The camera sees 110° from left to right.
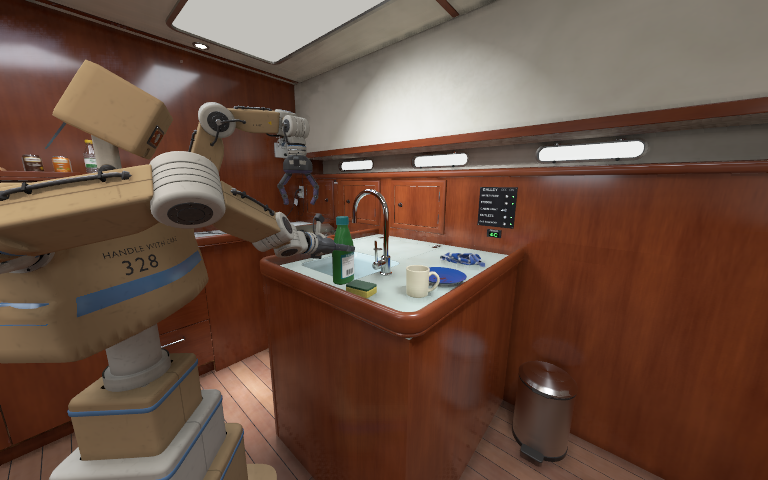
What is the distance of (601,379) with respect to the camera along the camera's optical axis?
1.303m

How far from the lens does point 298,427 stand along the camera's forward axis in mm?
1222

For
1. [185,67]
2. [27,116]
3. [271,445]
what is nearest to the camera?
[271,445]

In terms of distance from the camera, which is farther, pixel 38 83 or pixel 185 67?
pixel 185 67

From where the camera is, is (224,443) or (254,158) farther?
(254,158)

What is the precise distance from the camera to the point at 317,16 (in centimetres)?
151.3

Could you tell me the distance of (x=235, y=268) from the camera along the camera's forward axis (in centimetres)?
187.2

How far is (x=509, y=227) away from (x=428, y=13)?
125.3 centimetres

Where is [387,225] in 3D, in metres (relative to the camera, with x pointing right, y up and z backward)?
(0.014, 0.060, -1.118)

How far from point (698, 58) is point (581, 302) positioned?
102.9cm

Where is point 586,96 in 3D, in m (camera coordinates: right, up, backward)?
(0.890, 0.630, -1.187)

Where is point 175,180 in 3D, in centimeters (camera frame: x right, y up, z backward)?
(-28.7, 8.2, -37.2)

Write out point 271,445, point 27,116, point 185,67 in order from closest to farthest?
point 271,445 < point 27,116 < point 185,67

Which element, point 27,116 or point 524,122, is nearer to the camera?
point 524,122

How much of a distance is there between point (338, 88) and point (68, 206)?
7.133 feet

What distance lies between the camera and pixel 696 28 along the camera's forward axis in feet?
3.166

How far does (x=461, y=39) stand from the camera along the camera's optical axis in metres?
1.496

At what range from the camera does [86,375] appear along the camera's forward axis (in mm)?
1385

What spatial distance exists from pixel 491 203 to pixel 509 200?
96 mm

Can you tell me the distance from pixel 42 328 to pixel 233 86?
2314 mm

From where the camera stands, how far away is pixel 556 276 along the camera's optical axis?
1.363 m

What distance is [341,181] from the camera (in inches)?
90.06

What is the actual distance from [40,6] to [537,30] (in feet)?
8.421
